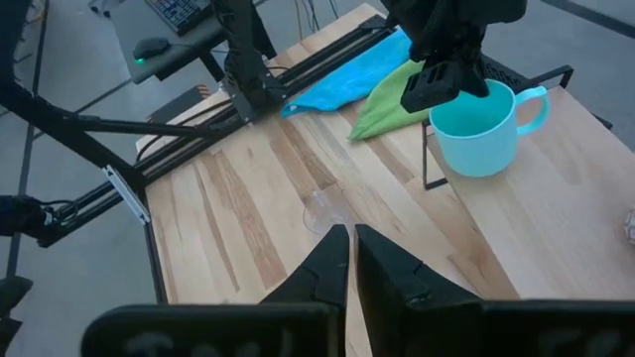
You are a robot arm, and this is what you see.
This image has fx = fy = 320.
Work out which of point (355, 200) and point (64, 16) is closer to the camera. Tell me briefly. Between point (355, 200) and point (64, 16), the one closer to the camera is point (355, 200).
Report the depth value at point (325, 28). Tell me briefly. From the lens, point (325, 28) is about 0.916 metres away.
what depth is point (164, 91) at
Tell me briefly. The depth of point (164, 91) is 2.658 metres.
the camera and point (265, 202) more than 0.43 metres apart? yes
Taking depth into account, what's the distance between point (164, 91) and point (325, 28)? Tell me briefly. Point (325, 28) lies at a distance from point (164, 91) of about 2.195 metres.
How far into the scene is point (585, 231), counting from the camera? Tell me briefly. In this image, the depth of point (585, 231) is roughly 0.345 metres.
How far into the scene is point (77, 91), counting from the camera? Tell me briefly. The z-distance from the camera to point (77, 91) is 3.126 metres.
